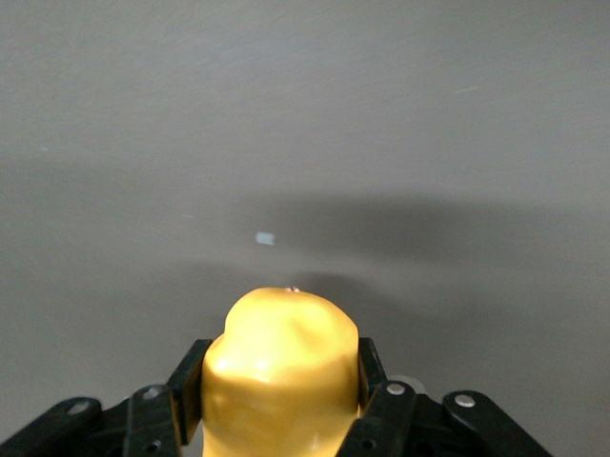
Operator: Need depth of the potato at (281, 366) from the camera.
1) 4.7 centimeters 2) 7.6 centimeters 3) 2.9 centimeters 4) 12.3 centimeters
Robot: 4) 12.3 centimeters
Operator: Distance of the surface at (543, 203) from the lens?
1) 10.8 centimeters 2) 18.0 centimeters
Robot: 2) 18.0 centimeters
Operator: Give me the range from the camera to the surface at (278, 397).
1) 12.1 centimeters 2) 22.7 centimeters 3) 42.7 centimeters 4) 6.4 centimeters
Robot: 1) 12.1 centimeters
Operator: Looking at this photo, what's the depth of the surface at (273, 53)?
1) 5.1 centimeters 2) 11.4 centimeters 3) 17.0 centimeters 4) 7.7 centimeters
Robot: 3) 17.0 centimeters
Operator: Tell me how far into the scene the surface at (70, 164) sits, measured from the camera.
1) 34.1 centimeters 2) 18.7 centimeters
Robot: 2) 18.7 centimeters
